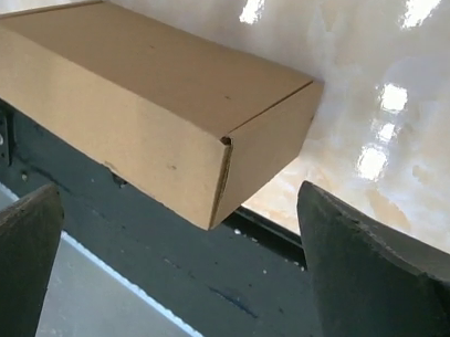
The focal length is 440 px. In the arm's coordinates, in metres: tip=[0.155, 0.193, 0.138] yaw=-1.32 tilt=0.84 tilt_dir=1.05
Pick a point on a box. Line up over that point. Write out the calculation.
Box: at (195, 118)
Spot straight below the gripper: (325, 111)
Offset right in the picture ~ -0.026 m
Offset up in the picture ~ 0.012 m
Picture right, in the arm's axes = (cos(yaw), sin(yaw)) = (cos(-1.32), sin(-1.32)) = (0.248, -0.969)
Picture up, in the arm's axes = (-sin(yaw), cos(yaw)) = (0.969, 0.248)
Move = offset right * picture right + offset up * picture up = -0.026 * (0.248, -0.969) + 0.012 * (0.969, 0.248) = (0.005, 0.028) m
New position = tip + move = (0.155, 0.193) + (0.005, 0.028) = (0.160, 0.221) m
Length of the move = sqrt(0.005**2 + 0.028**2) = 0.028 m
Lined up before moving (within 0.02 m)? 0.028 >= 0.02, so no
